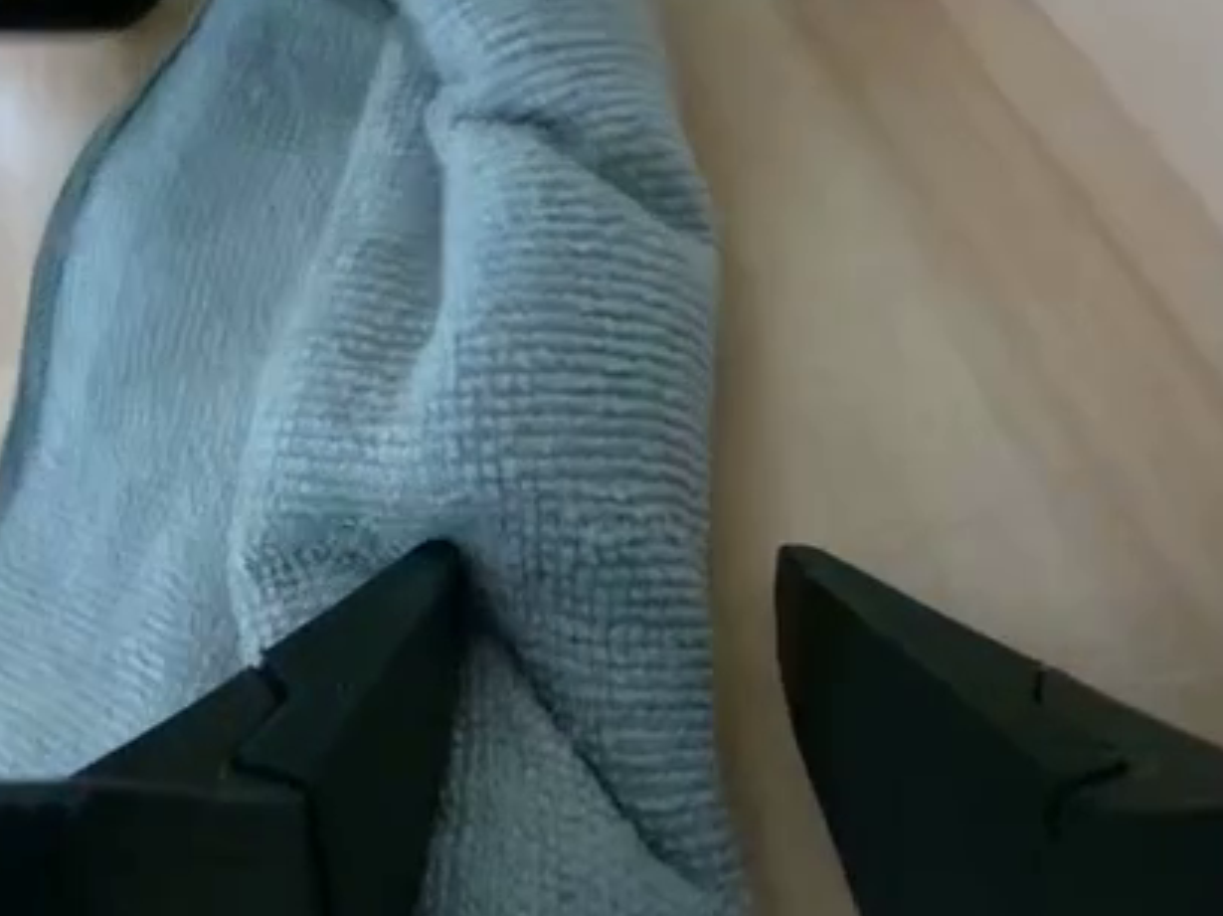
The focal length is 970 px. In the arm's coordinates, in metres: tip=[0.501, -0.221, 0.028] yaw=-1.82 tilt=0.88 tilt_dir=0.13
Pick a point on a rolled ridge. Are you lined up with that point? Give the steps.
Rolled ridge: at (568, 320)
Going straight down, the gripper lands at: (619, 585)
Error right in the picture ~ 0.000 m
Error up in the picture ~ 0.026 m
Picture right, in the arm's axes = (cos(yaw), sin(yaw)) = (cos(-1.82), sin(-1.82)) = (-0.247, -0.969)
Picture up, in the arm's axes = (-sin(yaw), cos(yaw)) = (0.969, -0.247)
Move = error right * picture right + error up * picture up = 0.000 * (-0.247, -0.969) + 0.026 * (0.969, -0.247) = (0.025, -0.006) m
Target = tip + move = (0.501, -0.221) + (0.025, -0.006) = (0.526, -0.227) m
Length of the move = sqrt(0.025**2 + (-0.006)**2) = 0.026 m
Lined up (within 0.02 m)? 0.026 >= 0.02, so no
